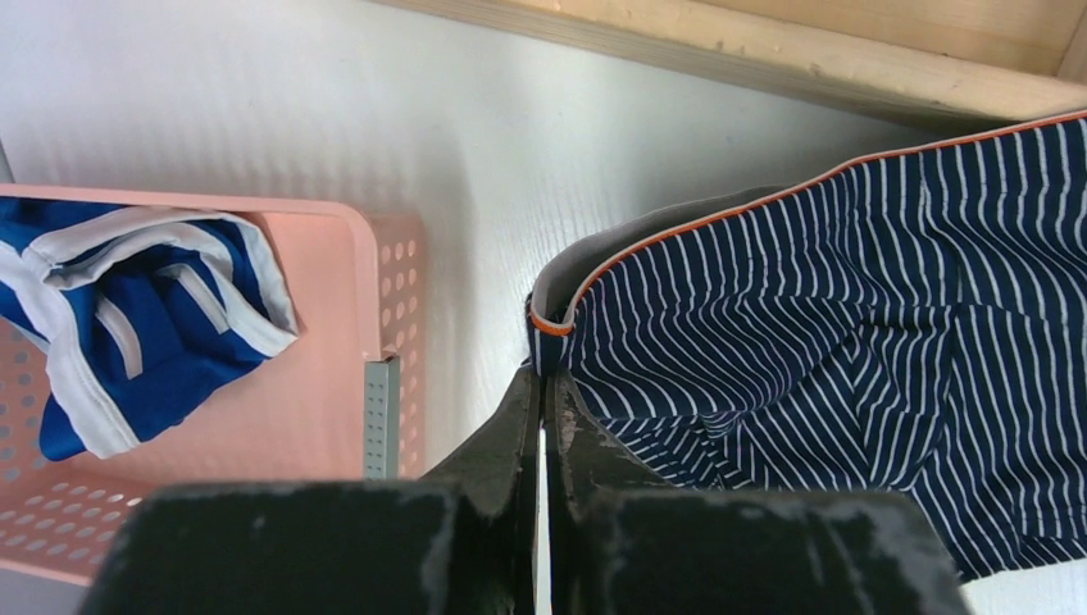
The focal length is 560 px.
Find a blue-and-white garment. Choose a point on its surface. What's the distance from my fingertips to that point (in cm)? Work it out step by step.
Where the fingertips would meet: pixel (544, 378), depth ≈ 14.9 cm
Blue-and-white garment: pixel (145, 295), depth ≈ 29.3 cm
Forward = object depth − fingertip depth = 29.3 − 14.9 = 14.4 cm
Right of the fingertips ≈ -21.6 cm
Down from the fingertips ≈ -2.6 cm
Distance = √(forward² + right² + down²) = √(14.4² + (-21.6)² + (-2.6)²) = 26.1 cm
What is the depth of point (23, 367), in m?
0.338
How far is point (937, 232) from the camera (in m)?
0.221
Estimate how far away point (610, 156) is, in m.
0.276
